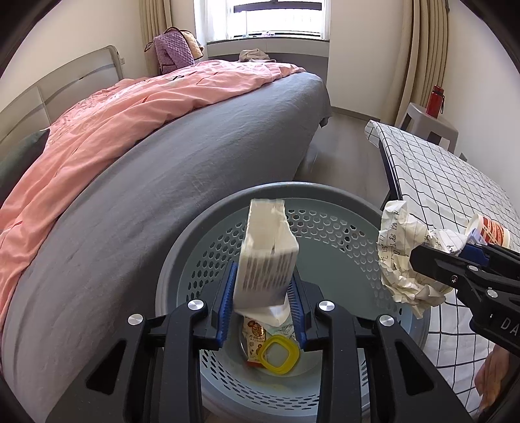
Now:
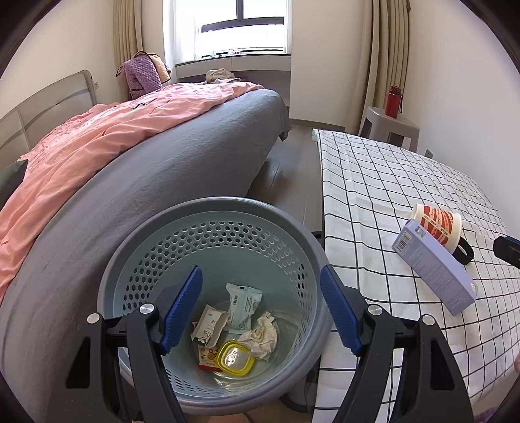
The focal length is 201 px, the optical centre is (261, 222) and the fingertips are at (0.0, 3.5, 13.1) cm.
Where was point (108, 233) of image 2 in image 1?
[160, 215]
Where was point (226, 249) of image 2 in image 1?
[298, 240]
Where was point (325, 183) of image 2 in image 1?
[400, 180]
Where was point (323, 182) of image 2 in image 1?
[398, 180]
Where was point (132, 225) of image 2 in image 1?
[192, 208]
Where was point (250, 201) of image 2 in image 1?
[330, 189]
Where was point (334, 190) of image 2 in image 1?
[409, 189]
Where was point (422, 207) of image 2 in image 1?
[482, 218]
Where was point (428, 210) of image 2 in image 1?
[486, 221]
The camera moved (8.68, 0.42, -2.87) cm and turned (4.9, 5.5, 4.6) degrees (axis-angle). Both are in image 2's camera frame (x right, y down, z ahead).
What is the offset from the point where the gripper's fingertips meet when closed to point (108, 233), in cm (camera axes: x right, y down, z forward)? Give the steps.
Match in image 1: (160, 215)
Lens distortion: too large to triangulate
Estimated depth: about 23.2 cm
Right of the camera: about -22.5 cm
Down from the camera: about 1.6 cm
Offset = (right, down, depth) - fingertips = (-22.5, 1.6, 23.2) - (0.0, 3.5, 13.1) = (-22.5, -1.9, 10.1) cm
Is that point where the fingertips would close? no
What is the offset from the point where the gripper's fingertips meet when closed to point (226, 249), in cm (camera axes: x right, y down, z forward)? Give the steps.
Match in image 1: (298, 240)
Lens distortion: small
Corrected for the turn = (298, 240) rotated by (-4.9, -5.5, -4.6) degrees = (281, 255)
Disparity in x = 281 - 226 = 55 px
Pixels from centre = 281 - 261 = 20 px
Depth = (focal length * move right - pixels from centre * move ahead) / disparity = (201 * 8.68 - 20 * (-2.87)) / 55 = (1744.68 - (-57.4)) / 55 = 1802.08 / 55 = 32.8 cm
Right of the camera = (x - centre x) * depth / focal length = (226 - 261) * 32.8 / 201 = -5.7 cm
Down from the camera = (y - centre y) * depth / focal length = (249 - 222) * 32.8 / 201 = 4.4 cm
Offset = (right, down, depth) - fingertips = (-5.7, 4.4, 32.8) - (0.0, 3.5, 13.1) = (-5.7, 0.9, 19.7) cm
Is that point where the fingertips would close? no
